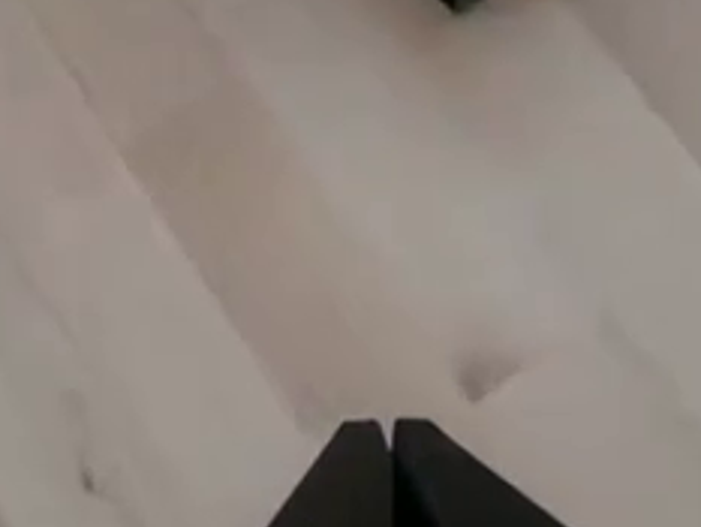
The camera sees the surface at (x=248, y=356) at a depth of 29.5 cm.
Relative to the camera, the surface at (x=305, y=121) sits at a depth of 30.6 cm.
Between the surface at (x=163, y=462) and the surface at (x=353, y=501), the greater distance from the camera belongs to the surface at (x=163, y=462).
